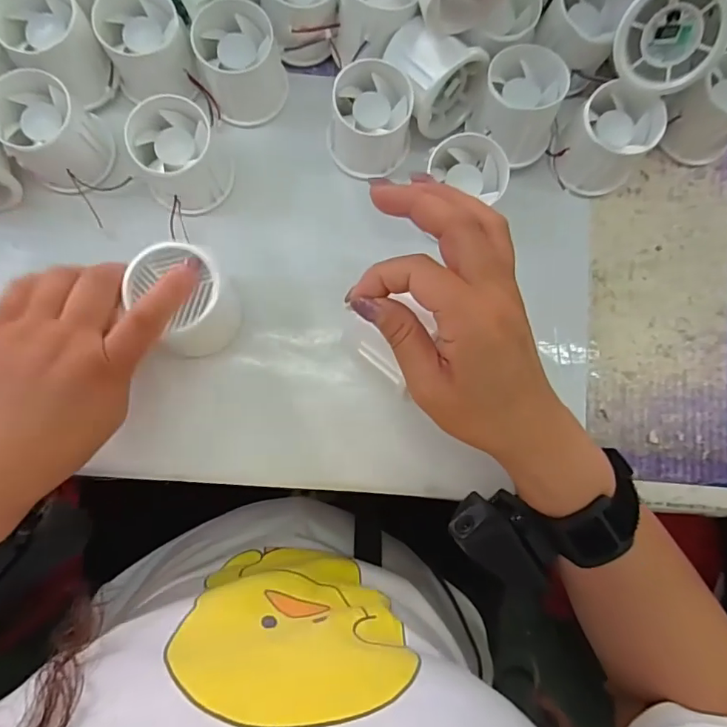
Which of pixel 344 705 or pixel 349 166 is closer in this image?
pixel 344 705

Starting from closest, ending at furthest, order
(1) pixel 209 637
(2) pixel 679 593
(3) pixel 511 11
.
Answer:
(1) pixel 209 637 < (2) pixel 679 593 < (3) pixel 511 11

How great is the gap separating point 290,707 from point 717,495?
12.25 inches

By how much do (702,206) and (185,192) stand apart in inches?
14.42

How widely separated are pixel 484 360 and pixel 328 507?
0.247m

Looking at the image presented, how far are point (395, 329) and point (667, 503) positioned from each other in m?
0.242

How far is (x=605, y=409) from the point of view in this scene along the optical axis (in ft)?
1.099

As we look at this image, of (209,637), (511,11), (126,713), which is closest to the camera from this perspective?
(126,713)

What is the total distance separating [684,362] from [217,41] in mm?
384

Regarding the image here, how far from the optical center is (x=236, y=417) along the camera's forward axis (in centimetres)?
32.2

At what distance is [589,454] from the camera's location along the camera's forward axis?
243 mm

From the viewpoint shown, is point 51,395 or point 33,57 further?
point 33,57

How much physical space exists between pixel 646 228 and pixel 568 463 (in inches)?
8.24

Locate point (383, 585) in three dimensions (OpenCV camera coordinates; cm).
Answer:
(1.4, 15.4, 33.5)

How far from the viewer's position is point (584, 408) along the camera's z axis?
335 millimetres

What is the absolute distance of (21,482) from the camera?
9.42 inches

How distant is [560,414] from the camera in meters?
0.239

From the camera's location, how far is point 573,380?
0.339 m

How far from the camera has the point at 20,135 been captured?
29.7 cm

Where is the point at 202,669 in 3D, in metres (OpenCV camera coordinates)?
(-0.067, 0.128, 0.201)

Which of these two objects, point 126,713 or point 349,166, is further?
point 349,166

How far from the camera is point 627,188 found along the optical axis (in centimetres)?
35.0

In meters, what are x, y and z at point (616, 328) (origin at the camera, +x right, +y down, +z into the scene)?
(0.178, -0.025, 0.339)
